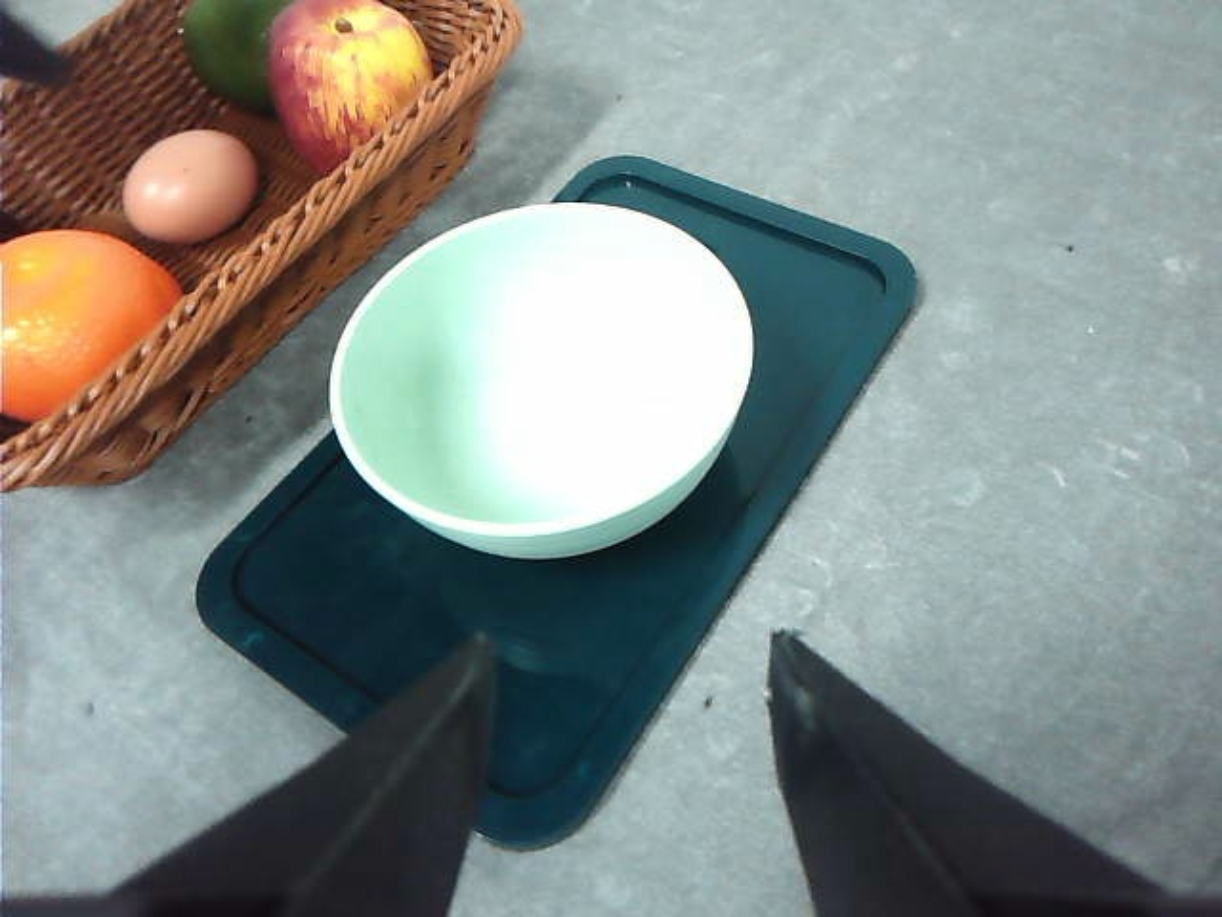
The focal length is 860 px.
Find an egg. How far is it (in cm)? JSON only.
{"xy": [193, 182], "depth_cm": 36.9}
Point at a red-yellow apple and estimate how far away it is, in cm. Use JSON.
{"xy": [350, 65], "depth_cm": 35.0}
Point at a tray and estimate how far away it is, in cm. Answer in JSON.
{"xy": [329, 587], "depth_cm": 30.2}
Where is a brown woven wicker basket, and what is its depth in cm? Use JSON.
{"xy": [69, 142], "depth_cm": 39.8}
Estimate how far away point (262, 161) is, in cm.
43.3
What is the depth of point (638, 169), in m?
0.397
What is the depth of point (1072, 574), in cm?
28.2
